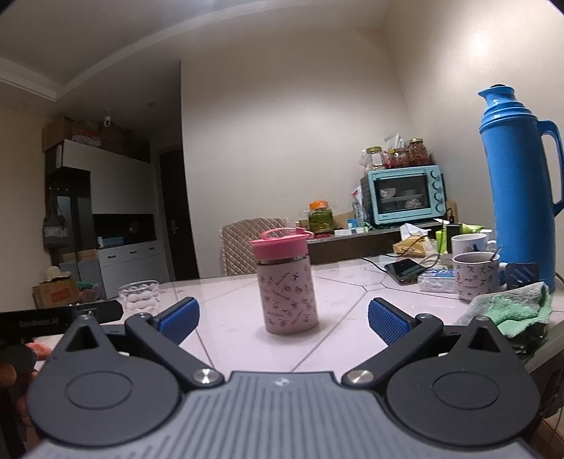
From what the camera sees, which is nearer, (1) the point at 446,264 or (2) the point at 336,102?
(1) the point at 446,264

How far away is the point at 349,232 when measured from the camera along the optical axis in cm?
128.1

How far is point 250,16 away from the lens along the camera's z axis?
1301 mm

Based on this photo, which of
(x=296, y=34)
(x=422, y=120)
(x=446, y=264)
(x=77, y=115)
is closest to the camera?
(x=446, y=264)

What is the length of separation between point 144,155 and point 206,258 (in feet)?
7.38

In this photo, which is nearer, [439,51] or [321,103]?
[439,51]

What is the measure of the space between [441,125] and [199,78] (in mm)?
1664

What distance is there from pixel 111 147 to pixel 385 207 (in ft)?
9.15

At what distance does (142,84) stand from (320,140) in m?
1.72

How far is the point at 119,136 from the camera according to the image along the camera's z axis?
247.1 centimetres

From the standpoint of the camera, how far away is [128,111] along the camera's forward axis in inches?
87.80

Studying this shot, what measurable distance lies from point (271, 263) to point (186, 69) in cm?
199.3

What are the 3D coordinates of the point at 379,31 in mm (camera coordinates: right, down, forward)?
(739, -1583, 1449)

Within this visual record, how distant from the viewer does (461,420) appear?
0.04 meters

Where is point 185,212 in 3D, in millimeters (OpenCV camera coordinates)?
(-1265, -334, 3221)

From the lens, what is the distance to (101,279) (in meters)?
2.02

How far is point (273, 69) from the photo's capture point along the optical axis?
5.157 feet

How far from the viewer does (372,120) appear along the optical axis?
1.53 meters

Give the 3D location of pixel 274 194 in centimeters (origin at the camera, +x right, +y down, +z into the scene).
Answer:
(-5.8, -27.4, 163.3)

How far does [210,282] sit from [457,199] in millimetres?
1213

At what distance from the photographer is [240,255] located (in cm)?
151.9

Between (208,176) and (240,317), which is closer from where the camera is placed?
(240,317)

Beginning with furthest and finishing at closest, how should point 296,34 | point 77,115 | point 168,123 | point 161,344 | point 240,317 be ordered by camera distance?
point 168,123
point 77,115
point 296,34
point 240,317
point 161,344
